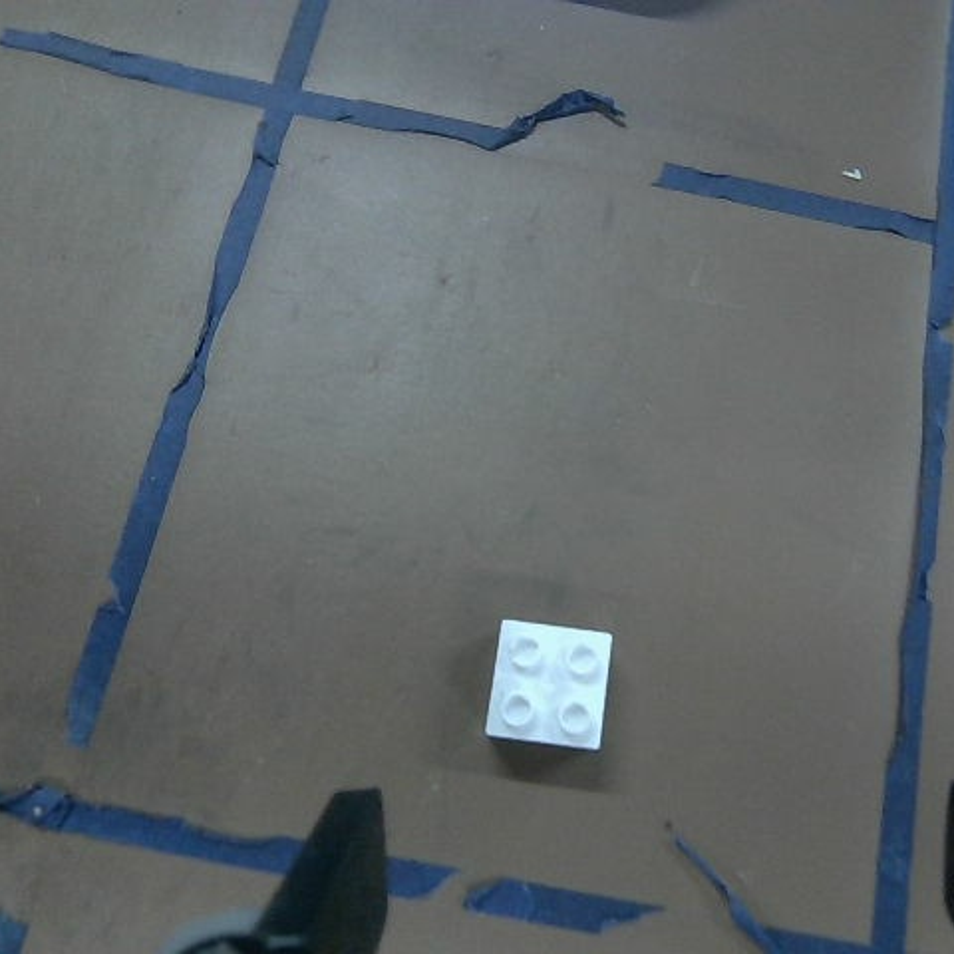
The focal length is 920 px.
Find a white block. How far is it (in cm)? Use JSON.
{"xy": [551, 666], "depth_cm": 25.7}
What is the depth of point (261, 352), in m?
0.297
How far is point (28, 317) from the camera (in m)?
0.296
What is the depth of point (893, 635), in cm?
28.6
